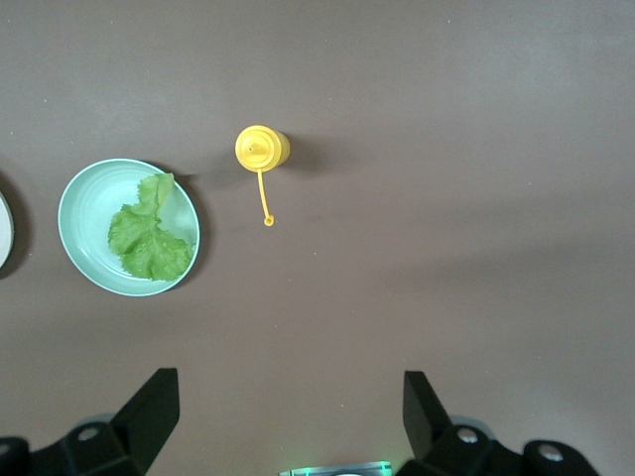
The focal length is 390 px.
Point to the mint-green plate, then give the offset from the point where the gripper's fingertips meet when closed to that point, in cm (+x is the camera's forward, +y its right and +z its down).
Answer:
[79, 199], offset (37.5, -32.9, -11.6)

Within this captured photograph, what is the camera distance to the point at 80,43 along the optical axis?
0.500 meters

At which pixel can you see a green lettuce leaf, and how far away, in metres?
(150, 239), 0.544 metres

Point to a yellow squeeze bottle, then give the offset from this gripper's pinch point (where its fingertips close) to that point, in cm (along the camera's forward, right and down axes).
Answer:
[261,150], offset (22.3, -4.8, -15.0)

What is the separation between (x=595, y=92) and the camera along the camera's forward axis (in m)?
0.511

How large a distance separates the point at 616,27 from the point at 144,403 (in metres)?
0.660

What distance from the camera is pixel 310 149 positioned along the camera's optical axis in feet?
1.745

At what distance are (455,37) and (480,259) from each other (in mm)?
309

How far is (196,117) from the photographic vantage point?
52.2 cm

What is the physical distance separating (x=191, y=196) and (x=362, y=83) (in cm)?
28.4

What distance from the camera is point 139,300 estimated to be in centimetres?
59.0

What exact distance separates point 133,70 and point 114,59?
0.027 metres

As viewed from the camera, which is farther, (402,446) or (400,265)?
(402,446)

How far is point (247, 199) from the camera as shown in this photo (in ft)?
1.805

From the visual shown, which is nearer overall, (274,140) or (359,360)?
(274,140)

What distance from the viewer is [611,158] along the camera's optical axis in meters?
0.532

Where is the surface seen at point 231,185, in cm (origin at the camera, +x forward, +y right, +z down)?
(54.5, -12.5, -7.6)

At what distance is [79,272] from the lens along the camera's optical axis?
57.9 cm

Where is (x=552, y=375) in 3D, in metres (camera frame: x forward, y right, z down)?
(0.616, 0.376, 0.220)

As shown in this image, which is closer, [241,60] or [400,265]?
[241,60]
